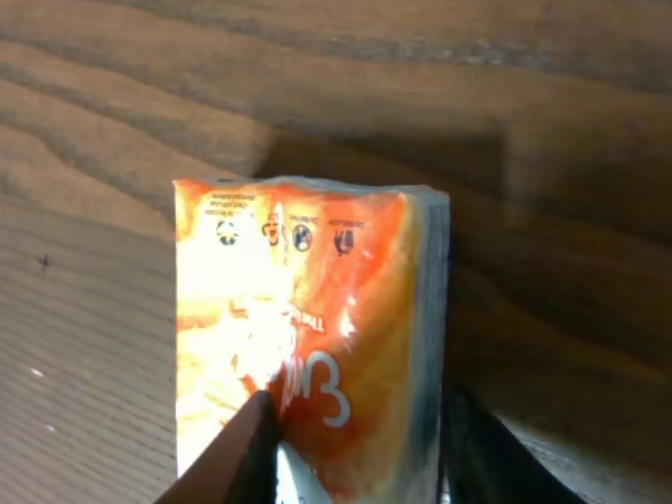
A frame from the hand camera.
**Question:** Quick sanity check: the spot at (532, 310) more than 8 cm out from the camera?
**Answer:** Yes

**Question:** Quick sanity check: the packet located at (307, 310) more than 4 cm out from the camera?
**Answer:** Yes

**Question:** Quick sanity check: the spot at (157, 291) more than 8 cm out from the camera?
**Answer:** Yes

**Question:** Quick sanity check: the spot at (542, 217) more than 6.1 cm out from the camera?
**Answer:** Yes

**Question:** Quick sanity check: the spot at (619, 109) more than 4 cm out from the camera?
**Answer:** Yes

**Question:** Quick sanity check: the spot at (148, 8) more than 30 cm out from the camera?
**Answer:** No

